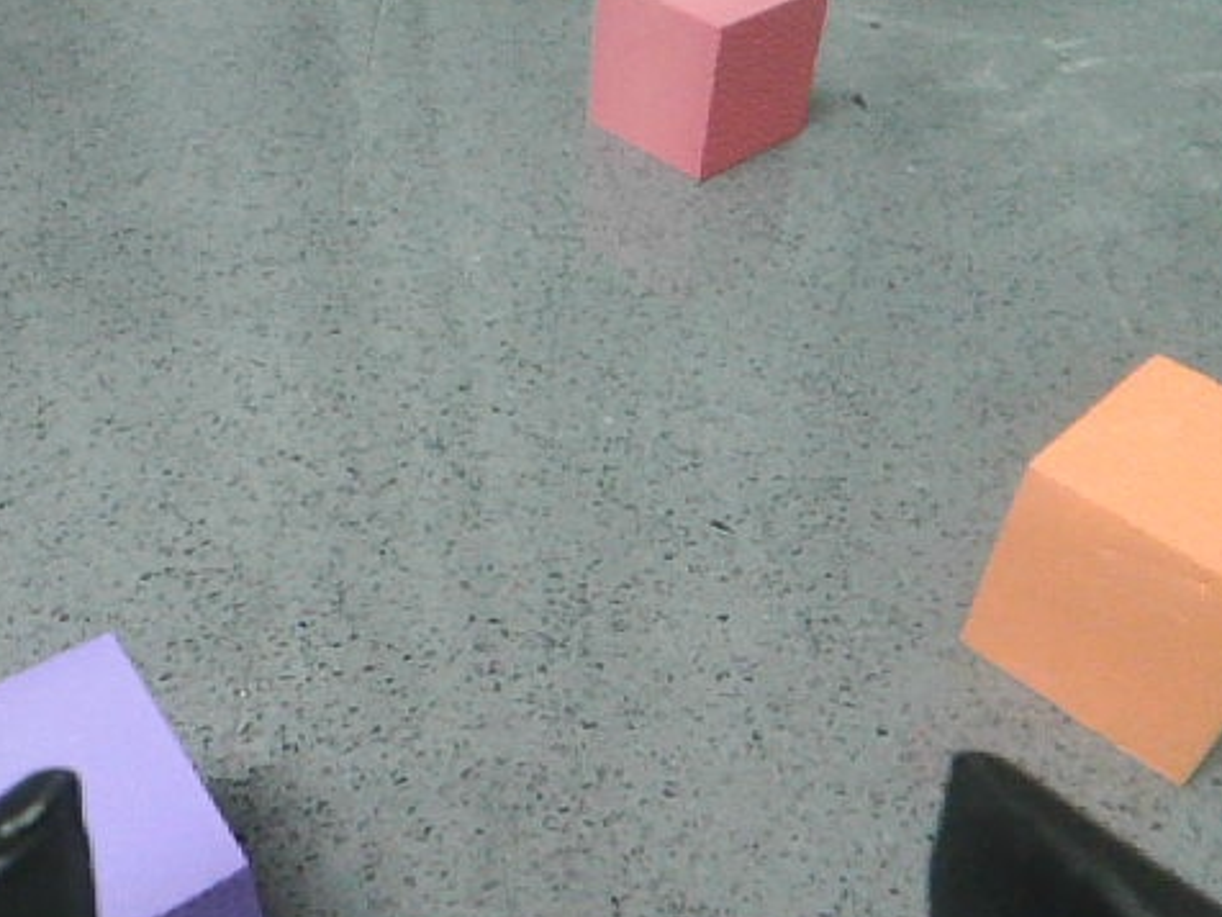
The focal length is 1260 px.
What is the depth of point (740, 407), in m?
0.388
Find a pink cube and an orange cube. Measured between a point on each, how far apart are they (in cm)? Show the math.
Pink cube: pixel (707, 24), depth ~ 44.2 cm
Orange cube: pixel (1169, 550), depth ~ 26.7 cm
Difference across the image ~ 19.1 cm
Depth difference = 44.2 - 26.7 = 17.5 cm
Total distance = sqrt(difference across the image**2 + depth difference**2) = sqrt(19.1**2 + 17.5**2) = 25.9 cm
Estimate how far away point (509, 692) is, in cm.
31.0
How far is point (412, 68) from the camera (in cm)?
53.8
